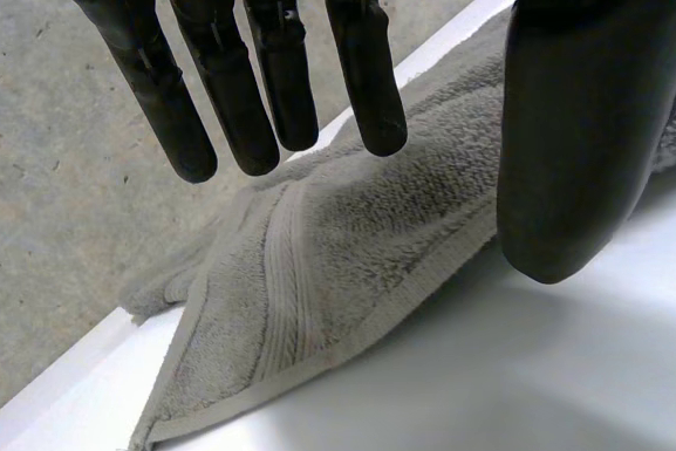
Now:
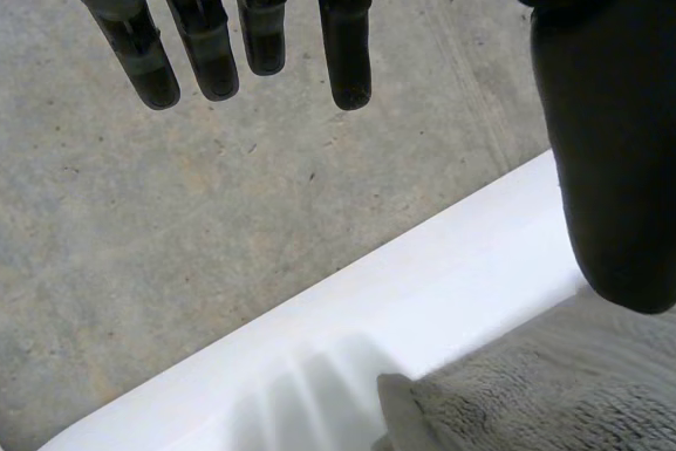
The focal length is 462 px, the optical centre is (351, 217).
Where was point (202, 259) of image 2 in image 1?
[32, 279]
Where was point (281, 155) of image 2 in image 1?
[89, 165]
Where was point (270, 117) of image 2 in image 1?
[67, 132]
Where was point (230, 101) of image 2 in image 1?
[19, 124]
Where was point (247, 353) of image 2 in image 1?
[91, 351]
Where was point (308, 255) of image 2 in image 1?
[141, 251]
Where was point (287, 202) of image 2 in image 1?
[106, 207]
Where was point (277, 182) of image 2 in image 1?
[91, 191]
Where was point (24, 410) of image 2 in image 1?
out of view
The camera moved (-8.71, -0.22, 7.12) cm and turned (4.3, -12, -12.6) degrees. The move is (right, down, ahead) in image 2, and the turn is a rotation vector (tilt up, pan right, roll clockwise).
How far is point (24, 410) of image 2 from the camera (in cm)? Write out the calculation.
In image 1: out of view, so can't triangulate
Depth ≈ 41.0 cm
